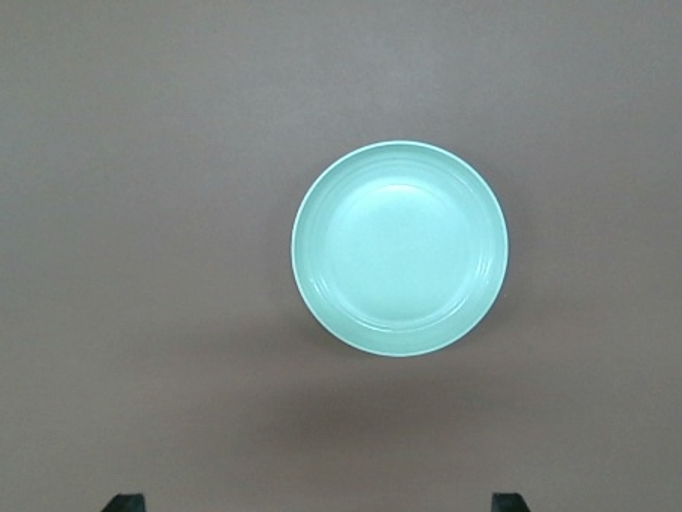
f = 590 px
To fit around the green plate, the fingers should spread 19.5 cm.
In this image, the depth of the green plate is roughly 54.8 cm.
